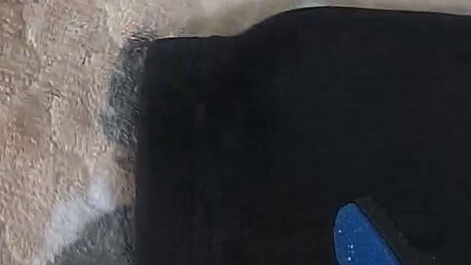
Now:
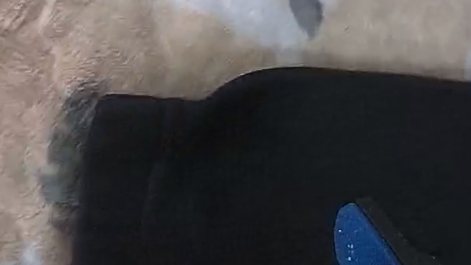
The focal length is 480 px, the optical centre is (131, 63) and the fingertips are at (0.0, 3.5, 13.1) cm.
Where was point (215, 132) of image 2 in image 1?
[251, 68]
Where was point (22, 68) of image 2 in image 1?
[80, 24]
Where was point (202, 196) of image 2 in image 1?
[246, 125]
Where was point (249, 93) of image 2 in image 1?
[279, 32]
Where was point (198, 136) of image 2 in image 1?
[236, 72]
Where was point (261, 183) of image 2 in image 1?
[298, 112]
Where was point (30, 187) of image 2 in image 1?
[94, 128]
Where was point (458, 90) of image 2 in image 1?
out of view
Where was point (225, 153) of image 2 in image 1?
[263, 84]
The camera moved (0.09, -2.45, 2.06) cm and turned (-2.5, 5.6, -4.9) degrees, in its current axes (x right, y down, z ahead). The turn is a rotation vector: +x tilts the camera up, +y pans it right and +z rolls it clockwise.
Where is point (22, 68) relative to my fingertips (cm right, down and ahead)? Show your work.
Same point in image 1: (80, 24)
Lens distortion: small
Without the rotation = (80, 24) rotated by (2.5, -5.6, 4.9) degrees = (36, -4)
Parallax in y = -4 - 68 = -72 px
Pixels from centre = -4 - 63 = -67 px
Depth = (focal length * move down - pixels from centre * move ahead) / parallax = (480 * (-2.45) - (-67) * 2.06) / (-72) = (-1176 - (-138.02)) / (-72) = -1037.98 / (-72) = 14.4 cm
Right of the camera = (x - centre x) * depth / focal length = (22 - 131) * 14.4 / 480 = -3.3 cm
Down from the camera = (y - centre y) * depth / focal length = (68 - 63) * 14.4 / 480 = 0.1 cm
From the fingertips = (right, down, depth) - fingertips = (-3.3, 0.1, 14.4) - (0.0, 3.5, 13.1) = (-3.3, -3.4, 1.3) cm
Between the fingers? no
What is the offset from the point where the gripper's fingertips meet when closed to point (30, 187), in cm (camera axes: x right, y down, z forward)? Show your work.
Same point in image 1: (94, 128)
Lens distortion: small
Without the rotation = (94, 128) rotated by (2.5, -5.6, 4.9) degrees = (42, 102)
Parallax in y = 102 - 187 = -85 px
Pixels from centre = 102 - 63 = 39 px
Depth = (focal length * move down - pixels from centre * move ahead) / parallax = (480 * (-2.45) - 39 * 2.06) / (-85) = (-1176 - 80.34) / (-85) = -1256.34 / (-85) = 14.8 cm
Right of the camera: about -3.2 cm
Down from the camera: about 4.0 cm
From the fingertips = (right, down, depth) - fingertips = (-3.2, 4.0, 14.8) - (0.0, 3.5, 13.1) = (-3.2, 0.5, 1.7) cm
Between the fingers? no
